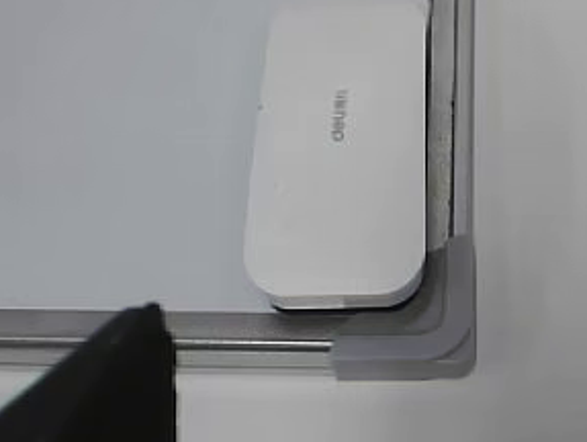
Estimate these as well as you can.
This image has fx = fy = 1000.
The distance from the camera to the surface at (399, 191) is 33.0 cm.
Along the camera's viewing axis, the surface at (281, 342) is 33.0 cm out.
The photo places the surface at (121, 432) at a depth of 10.7 cm.
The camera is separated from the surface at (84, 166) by 38.9 cm.
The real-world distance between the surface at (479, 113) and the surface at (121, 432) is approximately 29.3 cm.
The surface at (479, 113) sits 37.9 cm from the camera.
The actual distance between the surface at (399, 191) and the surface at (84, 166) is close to 12.6 cm.
